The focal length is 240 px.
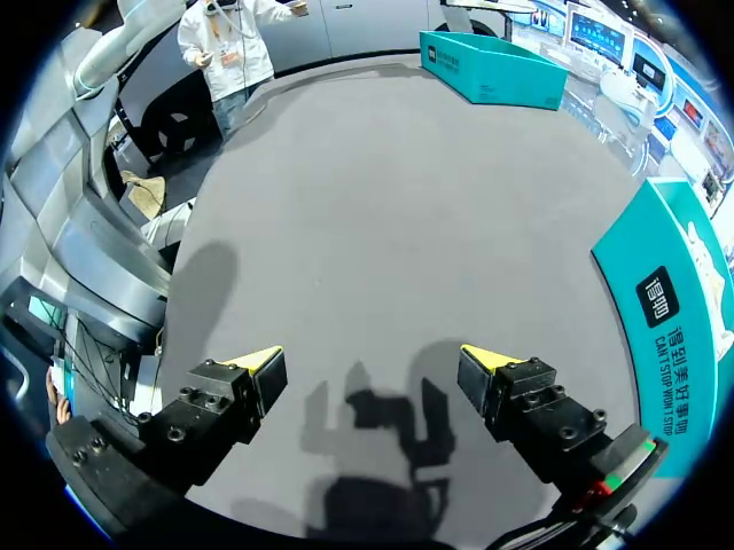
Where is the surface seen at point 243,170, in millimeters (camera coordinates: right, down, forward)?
(-247, -180, 397)

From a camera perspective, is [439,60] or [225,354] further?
[439,60]

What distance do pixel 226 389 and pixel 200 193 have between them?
483 millimetres

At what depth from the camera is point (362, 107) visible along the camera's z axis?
461mm

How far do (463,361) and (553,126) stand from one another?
1.954 ft

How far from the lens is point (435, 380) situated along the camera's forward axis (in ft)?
0.64

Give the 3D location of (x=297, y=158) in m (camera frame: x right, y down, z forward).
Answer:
(-0.130, -0.183, 0.383)

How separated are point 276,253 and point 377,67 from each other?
0.78 metres

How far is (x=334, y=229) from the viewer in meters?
0.29

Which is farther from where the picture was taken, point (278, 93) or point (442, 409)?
point (278, 93)

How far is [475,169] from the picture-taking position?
320mm

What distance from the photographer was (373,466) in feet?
0.52

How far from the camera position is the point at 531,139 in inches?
14.00

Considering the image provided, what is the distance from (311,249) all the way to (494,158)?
0.31 metres

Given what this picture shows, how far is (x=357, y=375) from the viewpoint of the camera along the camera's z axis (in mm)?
206

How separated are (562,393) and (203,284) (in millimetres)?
373

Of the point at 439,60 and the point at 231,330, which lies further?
the point at 439,60

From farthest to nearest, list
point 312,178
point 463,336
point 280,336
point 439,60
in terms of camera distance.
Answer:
point 439,60, point 312,178, point 280,336, point 463,336

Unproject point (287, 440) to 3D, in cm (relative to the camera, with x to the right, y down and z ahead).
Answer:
(-8.1, 16.9, 17.7)

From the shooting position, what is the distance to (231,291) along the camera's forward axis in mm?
266

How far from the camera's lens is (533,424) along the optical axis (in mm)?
47

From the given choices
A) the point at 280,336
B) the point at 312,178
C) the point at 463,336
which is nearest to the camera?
the point at 463,336

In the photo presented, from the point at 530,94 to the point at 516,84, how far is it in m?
0.06
